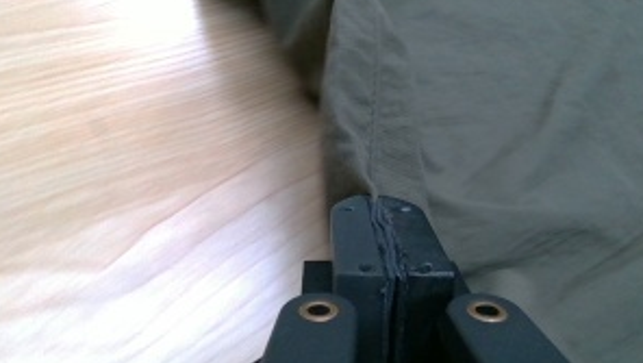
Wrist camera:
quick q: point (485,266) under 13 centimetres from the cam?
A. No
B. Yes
A.
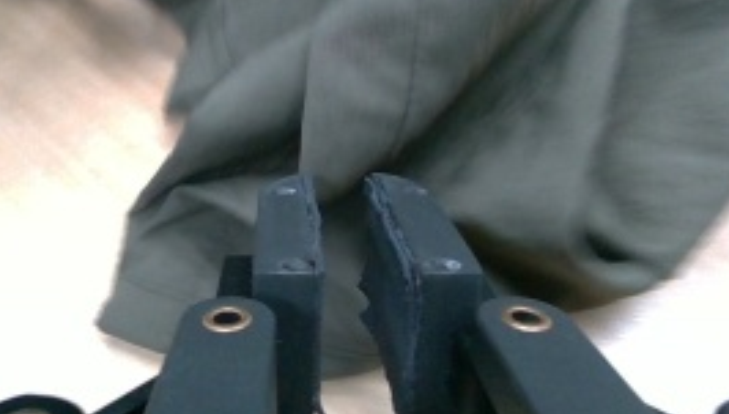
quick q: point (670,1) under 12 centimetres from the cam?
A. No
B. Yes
A.
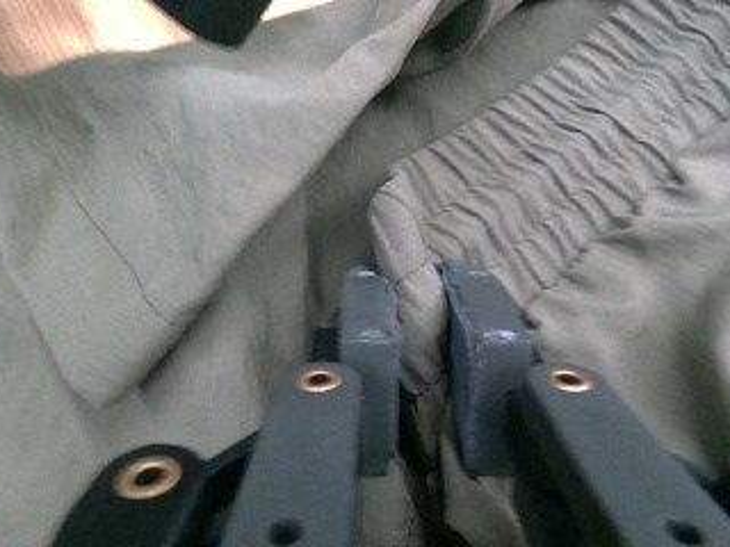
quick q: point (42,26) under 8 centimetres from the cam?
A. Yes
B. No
B.
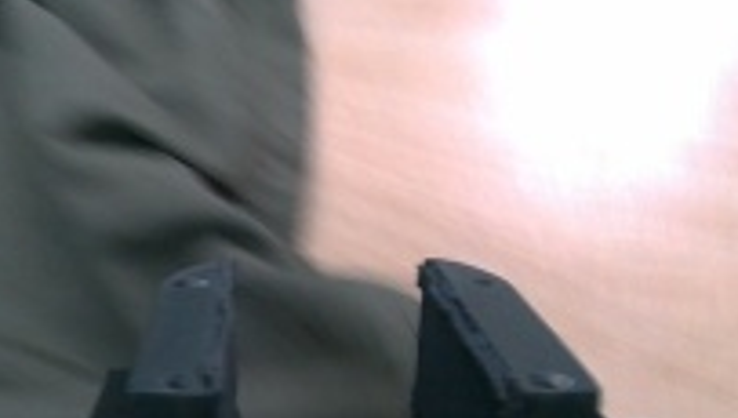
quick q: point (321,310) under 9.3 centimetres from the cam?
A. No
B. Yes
A.
